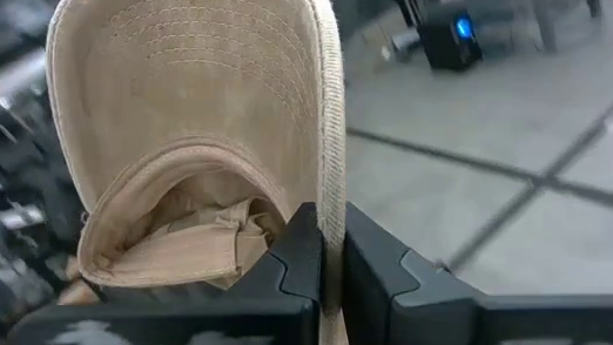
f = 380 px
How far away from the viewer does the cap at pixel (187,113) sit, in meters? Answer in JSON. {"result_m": 0.18}
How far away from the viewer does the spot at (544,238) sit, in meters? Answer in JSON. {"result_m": 1.67}
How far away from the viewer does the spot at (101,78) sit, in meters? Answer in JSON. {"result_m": 0.17}
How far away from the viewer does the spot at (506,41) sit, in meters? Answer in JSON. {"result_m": 3.08}
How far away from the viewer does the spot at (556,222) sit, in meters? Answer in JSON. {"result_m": 1.71}
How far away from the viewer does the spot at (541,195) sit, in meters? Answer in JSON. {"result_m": 1.87}
